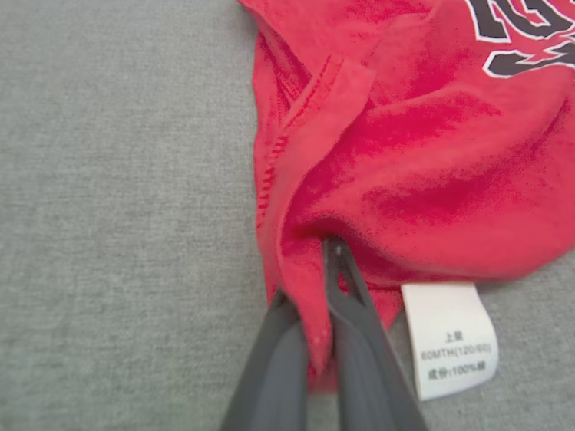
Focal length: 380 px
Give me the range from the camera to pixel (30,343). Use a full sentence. Pixel (30,343) appears at a camera distance of 109 mm.
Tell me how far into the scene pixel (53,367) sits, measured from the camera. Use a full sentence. In this image, the depth of pixel (53,367) is roughly 105 mm.
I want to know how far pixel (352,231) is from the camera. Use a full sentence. In camera coordinates, pixel (352,231) has a depth of 109 mm.
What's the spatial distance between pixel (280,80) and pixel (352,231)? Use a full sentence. A straight line from pixel (280,80) to pixel (352,231) would be 100 mm long.
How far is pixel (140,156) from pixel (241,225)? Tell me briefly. Straight-line distance, pixel (140,156) to pixel (241,225): 51 mm.
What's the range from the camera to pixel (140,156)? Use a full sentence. In this image, the depth of pixel (140,156) is roughly 150 mm.
